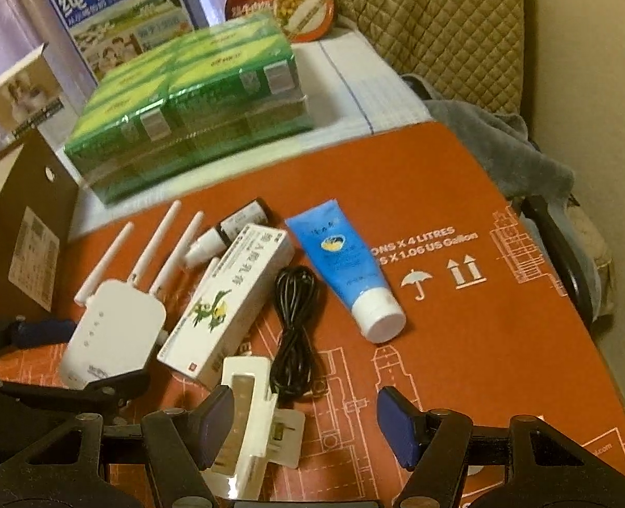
The z-distance from the camera to the surface at (316, 235) is 31.0 cm.
The distance of the surface at (316, 235) from the surface at (357, 336) is about 9.4 cm.
The vector from the surface at (202, 438) to the surface at (17, 385) has a length of 12.5 cm.
From the lens, the surface at (357, 336) is about 25.2 cm away.
